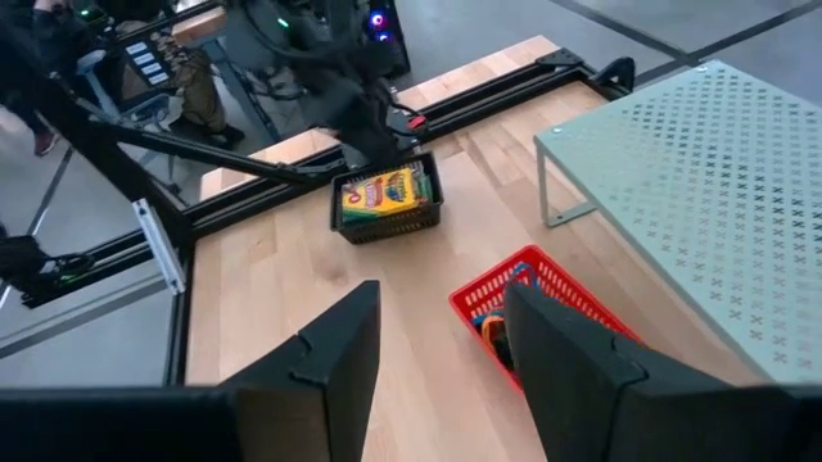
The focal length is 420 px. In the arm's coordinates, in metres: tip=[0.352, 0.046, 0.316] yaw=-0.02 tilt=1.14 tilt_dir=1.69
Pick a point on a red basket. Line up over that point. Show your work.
Red basket: pixel (560, 280)
Spot straight below the gripper: below the picture
Error right in the picture ≈ 0.067 m
Error up in the picture ≈ 0.195 m
Picture right, in the arm's axes = (cos(yaw), sin(yaw)) = (cos(-0.02), sin(-0.02)) = (1.000, -0.020)
Picture up, in the arm's axes = (-sin(yaw), cos(yaw)) = (0.020, 1.000)
Move = error right × picture right + error up × picture up = 0.067 × (1.000, -0.020) + 0.195 × (0.020, 1.000) = (0.071, 0.194) m
New position = tip + move = (0.352, 0.046) + (0.071, 0.194) = (0.423, 0.240) m
Distance to move = √(0.071² + 0.194²) = 0.207 m
Lined up already (within 0.02 m)? 0.207 ≥ 0.02, so no
